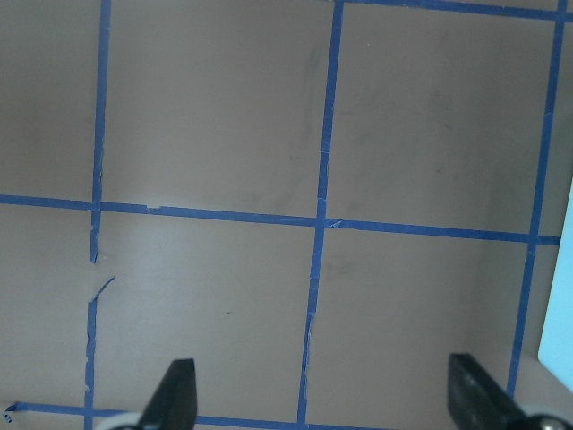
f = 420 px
Say whether the point at x=65, y=170 is located less than 10 inches from the camera that shot this. Answer: No.
How far away does the point at x=492, y=366 sit from the point where this was shot, in inches? Answer: 18.9
what depth is the point at x=329, y=94 at
I need it in inches. Answer: 17.6
